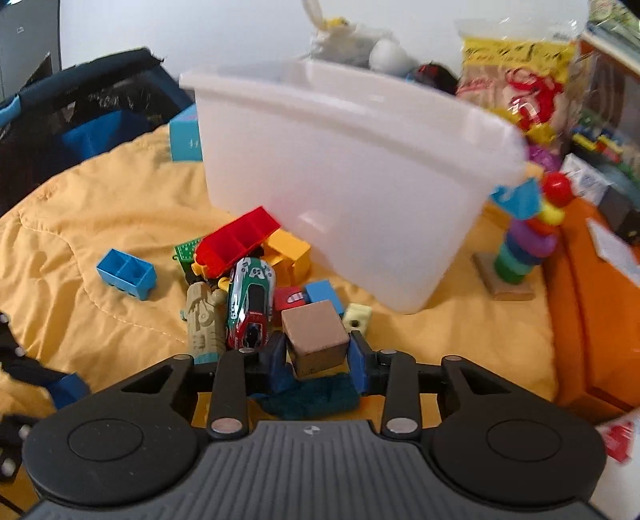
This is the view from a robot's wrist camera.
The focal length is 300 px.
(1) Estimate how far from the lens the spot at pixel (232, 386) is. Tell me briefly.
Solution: Depth: 3.0 inches.
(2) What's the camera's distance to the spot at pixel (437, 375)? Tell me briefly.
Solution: About 3.5 inches from the camera.
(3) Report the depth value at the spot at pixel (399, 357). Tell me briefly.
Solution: About 3.9 inches from the camera.
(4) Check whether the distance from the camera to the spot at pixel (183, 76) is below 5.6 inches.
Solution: no
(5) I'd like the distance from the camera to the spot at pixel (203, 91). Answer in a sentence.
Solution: The spot at pixel (203, 91) sits about 8.0 inches away.
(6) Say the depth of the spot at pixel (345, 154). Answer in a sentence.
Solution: I'd estimate 6.7 inches.
